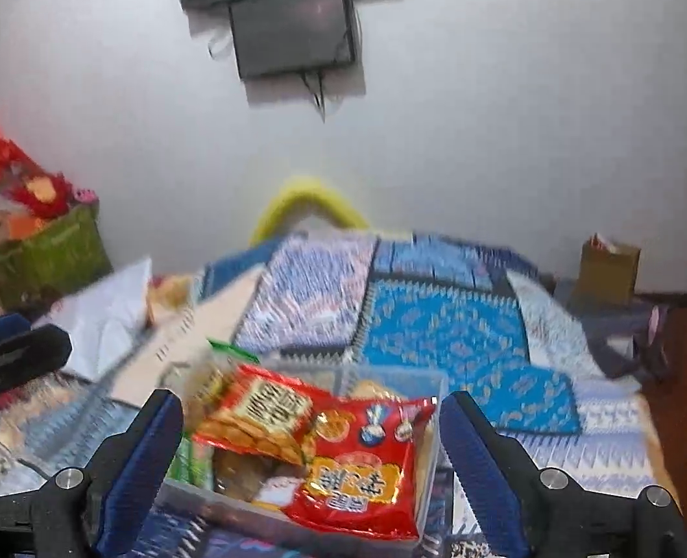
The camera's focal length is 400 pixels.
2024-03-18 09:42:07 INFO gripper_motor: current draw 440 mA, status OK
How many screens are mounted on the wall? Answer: Just one
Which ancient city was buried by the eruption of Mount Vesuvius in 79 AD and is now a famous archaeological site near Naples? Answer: Pompeii was buried by the eruption of Mount Vesuvius in 79 AD.
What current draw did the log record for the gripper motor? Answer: 440 mA
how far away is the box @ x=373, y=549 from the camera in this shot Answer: 23.7 cm
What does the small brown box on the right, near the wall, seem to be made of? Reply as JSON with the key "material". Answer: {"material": "cardboard"}
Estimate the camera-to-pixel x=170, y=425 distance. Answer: 10.0 cm
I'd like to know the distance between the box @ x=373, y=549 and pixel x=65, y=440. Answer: 44.1 cm
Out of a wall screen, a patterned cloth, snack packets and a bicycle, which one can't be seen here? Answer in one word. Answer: Bicycle
